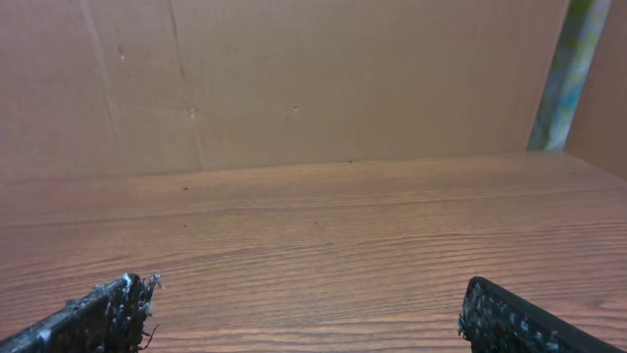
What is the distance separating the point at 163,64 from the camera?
551 millimetres

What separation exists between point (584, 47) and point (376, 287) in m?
0.608

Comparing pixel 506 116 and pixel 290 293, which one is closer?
pixel 290 293

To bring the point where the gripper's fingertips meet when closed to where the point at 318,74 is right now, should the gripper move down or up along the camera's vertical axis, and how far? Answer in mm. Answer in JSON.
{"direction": "up", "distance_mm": 215}

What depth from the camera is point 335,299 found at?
1.063 feet

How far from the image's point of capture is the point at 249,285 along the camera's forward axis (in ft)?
1.142

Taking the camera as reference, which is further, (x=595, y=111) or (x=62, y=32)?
(x=595, y=111)

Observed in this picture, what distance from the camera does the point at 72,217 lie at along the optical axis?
1.627ft

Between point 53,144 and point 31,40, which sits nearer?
point 31,40

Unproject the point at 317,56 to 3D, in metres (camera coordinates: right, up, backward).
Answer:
(0.012, 0.208, -0.559)

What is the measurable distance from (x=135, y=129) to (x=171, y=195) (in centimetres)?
15.9

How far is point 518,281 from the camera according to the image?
1.091ft

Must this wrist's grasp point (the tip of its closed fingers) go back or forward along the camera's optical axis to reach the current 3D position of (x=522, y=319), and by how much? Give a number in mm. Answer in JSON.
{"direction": "back", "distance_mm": 25}

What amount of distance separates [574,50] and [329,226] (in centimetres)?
56.4

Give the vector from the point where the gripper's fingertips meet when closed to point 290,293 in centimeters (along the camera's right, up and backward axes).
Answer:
(-2.1, -9.1, -24.0)

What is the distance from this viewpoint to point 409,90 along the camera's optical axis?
0.592 m

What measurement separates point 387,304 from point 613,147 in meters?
0.528

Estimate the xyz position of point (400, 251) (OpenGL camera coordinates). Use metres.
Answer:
(0.109, -0.094, -0.387)

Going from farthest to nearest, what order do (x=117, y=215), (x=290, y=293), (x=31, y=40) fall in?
(x=31, y=40)
(x=117, y=215)
(x=290, y=293)

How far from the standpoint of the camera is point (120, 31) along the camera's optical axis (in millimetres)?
527

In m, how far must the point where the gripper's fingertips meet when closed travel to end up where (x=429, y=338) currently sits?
0.239

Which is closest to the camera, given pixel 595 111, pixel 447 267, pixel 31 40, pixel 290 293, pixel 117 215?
pixel 290 293

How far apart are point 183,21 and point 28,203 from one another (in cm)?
41.1

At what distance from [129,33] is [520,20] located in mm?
673

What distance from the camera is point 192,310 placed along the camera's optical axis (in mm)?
321

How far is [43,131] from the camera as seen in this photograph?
58.7cm

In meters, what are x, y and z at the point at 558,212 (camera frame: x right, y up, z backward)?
(0.350, -0.053, -0.444)
